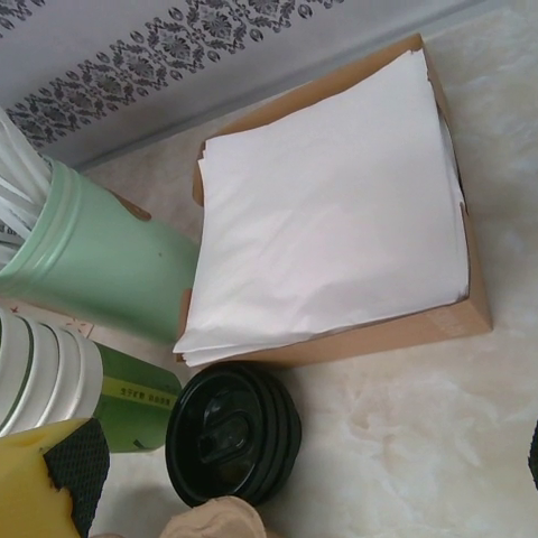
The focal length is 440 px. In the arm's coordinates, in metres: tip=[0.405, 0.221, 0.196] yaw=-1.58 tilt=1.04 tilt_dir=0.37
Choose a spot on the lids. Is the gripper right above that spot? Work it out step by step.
Lids: pixel (233, 432)
Going straight down, the gripper lands at: (500, 476)
Offset right in the picture ≈ -0.159 m
Offset up in the picture ≈ 0.031 m
Picture right, in the arm's axes = (cos(yaw), sin(yaw)) = (cos(-1.58), sin(-1.58)) = (-0.009, -1.000)
Picture up, in the arm's axes = (-sin(yaw), cos(yaw)) = (1.000, -0.009)
Move = offset right * picture right + offset up * picture up = -0.159 * (-0.009, -1.000) + 0.031 * (1.000, -0.009) = (0.032, 0.159) m
New position = tip + move = (0.405, 0.221) + (0.032, 0.159) = (0.437, 0.380) m
Length of the move = sqrt(0.032^2 + 0.159^2) = 0.162 m
Lined up (within 0.02 m)? 0.162 >= 0.02, so no
